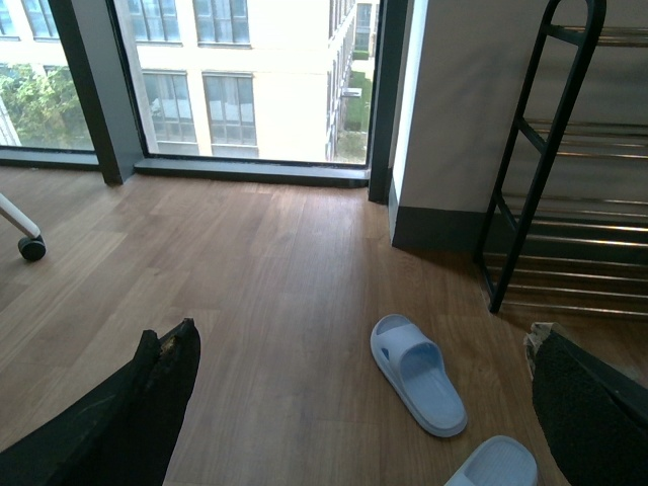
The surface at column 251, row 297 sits 35.3 inches from the camera.
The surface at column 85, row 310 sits 33.9 inches from the camera.
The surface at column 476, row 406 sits 27.0 inches from the camera.
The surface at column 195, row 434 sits 25.2 inches from the camera.
